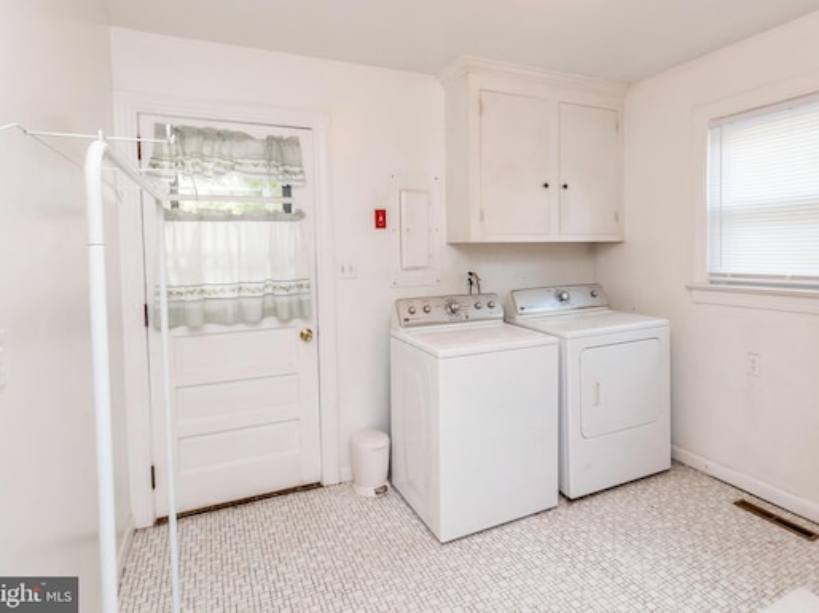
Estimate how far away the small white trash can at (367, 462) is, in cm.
280.9
